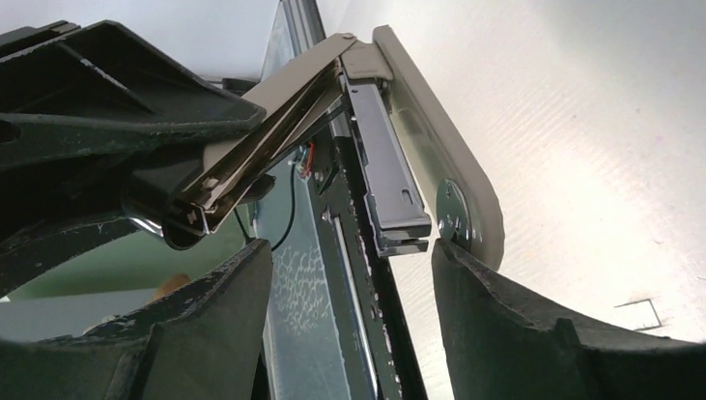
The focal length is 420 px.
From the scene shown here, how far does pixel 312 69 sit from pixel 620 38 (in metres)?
0.15

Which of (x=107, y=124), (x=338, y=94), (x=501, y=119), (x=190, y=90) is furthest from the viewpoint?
(x=501, y=119)

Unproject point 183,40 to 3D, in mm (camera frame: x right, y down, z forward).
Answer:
(-312, -295, 763)

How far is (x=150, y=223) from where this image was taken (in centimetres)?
14.0

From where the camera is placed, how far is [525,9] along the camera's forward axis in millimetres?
248

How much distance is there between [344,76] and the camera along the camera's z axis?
0.611 feet

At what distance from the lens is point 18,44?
0.506 ft

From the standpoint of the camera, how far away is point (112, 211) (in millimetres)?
159

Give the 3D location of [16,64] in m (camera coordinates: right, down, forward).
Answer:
(-0.116, -0.047, 0.143)

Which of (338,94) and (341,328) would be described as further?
(341,328)

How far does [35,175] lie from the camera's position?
0.16 meters

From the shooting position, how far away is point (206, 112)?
0.15m

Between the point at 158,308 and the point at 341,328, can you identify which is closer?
the point at 158,308

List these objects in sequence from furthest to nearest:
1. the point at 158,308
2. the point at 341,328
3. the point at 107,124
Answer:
the point at 341,328 → the point at 107,124 → the point at 158,308

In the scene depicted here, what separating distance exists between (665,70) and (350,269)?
36.7cm

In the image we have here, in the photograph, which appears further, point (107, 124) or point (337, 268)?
point (337, 268)

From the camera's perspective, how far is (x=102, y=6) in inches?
26.43

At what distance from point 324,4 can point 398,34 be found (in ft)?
0.70

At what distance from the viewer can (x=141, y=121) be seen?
0.15m

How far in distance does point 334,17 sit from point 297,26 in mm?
148

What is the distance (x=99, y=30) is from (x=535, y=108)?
22.3 centimetres

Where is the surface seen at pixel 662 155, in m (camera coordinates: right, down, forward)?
(0.137, -0.020, 0.181)

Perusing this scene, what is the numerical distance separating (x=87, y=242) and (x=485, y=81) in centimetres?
24.7
